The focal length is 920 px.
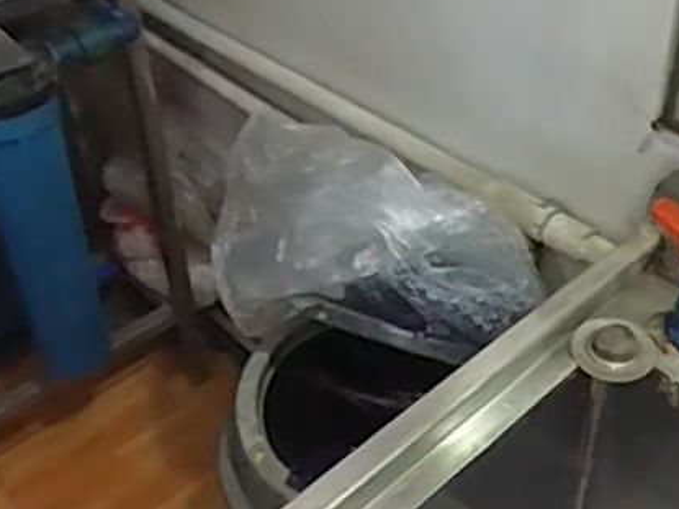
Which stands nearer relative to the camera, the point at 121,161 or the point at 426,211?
the point at 426,211

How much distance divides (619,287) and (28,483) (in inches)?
52.98

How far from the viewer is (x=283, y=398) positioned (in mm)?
1237

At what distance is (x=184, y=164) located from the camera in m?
1.715

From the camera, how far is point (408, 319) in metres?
0.978

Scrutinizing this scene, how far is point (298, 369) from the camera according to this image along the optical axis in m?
1.222

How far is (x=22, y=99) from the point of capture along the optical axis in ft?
4.030

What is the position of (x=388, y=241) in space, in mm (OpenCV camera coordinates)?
(50, -13, 916)

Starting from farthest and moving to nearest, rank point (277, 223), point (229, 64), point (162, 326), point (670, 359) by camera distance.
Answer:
1. point (162, 326)
2. point (229, 64)
3. point (277, 223)
4. point (670, 359)

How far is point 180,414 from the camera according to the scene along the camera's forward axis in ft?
6.236

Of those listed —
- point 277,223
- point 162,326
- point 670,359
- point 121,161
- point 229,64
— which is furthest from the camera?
point 162,326

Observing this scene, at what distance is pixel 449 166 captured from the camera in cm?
109.1

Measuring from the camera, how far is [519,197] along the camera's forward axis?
1.065 metres

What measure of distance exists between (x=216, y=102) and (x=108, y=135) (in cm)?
23.2

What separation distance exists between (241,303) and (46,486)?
3.073ft

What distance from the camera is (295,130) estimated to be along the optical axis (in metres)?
1.053

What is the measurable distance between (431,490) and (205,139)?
43.18 inches

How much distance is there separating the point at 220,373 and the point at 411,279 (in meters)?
1.100

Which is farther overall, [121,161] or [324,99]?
[121,161]

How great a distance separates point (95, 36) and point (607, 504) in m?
0.896

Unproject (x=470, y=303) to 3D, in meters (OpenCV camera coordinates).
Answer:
(0.135, 0.050, 0.932)

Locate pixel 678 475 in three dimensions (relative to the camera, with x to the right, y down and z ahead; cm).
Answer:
(37.6, 24.7, 98.4)

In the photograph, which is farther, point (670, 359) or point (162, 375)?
point (162, 375)
